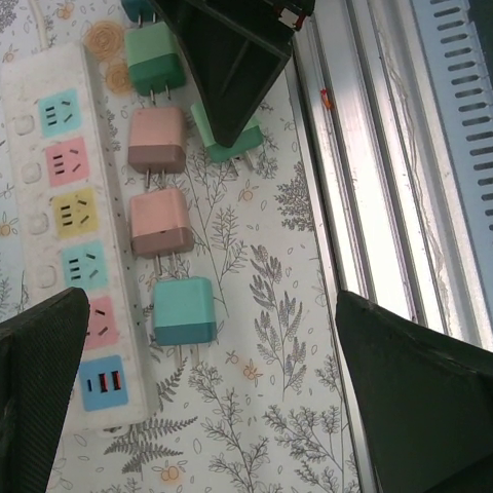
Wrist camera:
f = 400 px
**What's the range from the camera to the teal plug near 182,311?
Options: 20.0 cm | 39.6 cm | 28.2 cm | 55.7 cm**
28.2 cm

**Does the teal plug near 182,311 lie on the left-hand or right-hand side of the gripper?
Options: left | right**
left

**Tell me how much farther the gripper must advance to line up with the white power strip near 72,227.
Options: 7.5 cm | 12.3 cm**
12.3 cm

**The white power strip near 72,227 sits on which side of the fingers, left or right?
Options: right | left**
left

